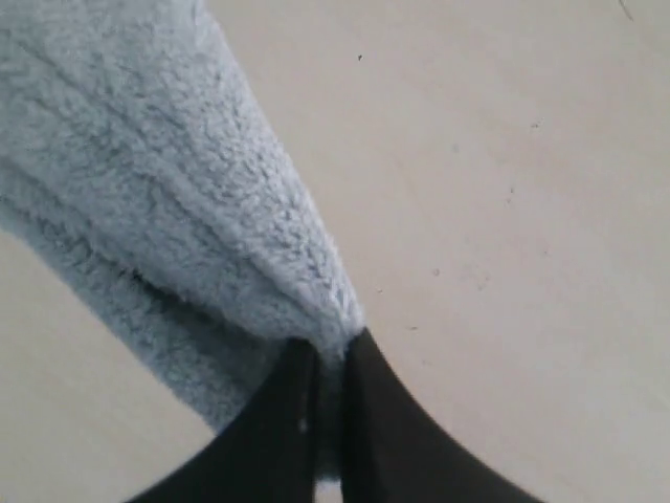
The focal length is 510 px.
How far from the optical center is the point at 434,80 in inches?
11.46

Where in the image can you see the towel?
(179, 210)

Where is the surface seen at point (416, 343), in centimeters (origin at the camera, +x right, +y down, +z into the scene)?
(4.7, 6.3, 29.5)

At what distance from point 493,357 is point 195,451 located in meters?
0.180

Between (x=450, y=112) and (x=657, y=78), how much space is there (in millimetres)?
114

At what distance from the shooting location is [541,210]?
29.0 centimetres

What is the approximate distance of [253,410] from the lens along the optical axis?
0.082 m

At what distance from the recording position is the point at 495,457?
29.5cm

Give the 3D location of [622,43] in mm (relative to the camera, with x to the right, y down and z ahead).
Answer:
(159, -103, 286)

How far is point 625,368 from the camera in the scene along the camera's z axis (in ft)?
0.953

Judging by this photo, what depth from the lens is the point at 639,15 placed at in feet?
0.937

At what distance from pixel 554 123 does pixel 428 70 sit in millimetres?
75

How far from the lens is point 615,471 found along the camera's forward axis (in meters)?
0.292

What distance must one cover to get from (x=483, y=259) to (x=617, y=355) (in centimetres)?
9.1

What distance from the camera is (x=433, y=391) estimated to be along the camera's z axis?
0.295 m
